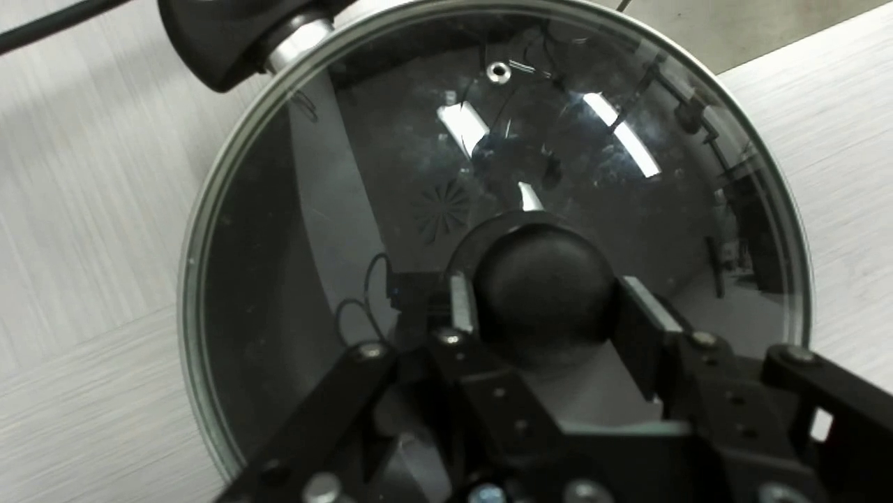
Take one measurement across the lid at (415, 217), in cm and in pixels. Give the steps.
True size ≈ 23.7 cm
Endpoints: (183, 270), (761, 140)
Size in pixels = √((761 - 183)² + (270 - 140)²) = 592 px
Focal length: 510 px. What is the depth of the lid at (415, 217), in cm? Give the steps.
Distance from the camera = focal length × true size / size in pixels = 510 × 23.7 / 592 = 20.4 cm
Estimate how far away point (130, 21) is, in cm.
30.6
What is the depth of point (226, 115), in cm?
30.6
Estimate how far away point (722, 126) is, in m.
0.215
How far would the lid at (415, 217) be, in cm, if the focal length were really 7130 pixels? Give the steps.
Distance from the camera = focal length × true size / size in pixels = 7130 × 23.7 / 592 = 285.4 cm
